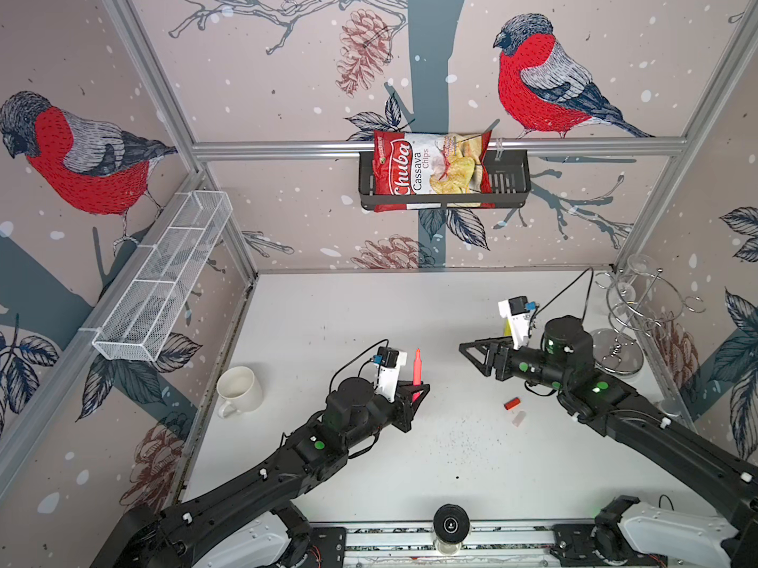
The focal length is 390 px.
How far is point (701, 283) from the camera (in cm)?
91.7
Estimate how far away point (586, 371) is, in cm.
60.7
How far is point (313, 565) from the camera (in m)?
0.724
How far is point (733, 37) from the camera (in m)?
0.784
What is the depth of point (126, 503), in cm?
74.7
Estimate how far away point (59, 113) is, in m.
0.627
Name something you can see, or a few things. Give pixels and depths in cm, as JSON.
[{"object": "chrome spiral glass holder", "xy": [635, 300], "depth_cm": 98.2}, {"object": "black round knob on rail", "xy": [451, 522], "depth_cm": 67.2}, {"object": "red cassava chips bag", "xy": [405, 162], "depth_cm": 89.1}, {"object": "white ceramic mug", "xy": [241, 390], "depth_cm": 87.4}, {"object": "aluminium frame crossbar", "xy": [200, 148], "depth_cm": 93.7}, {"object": "white wire mesh shelf", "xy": [140, 321], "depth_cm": 71.7}]
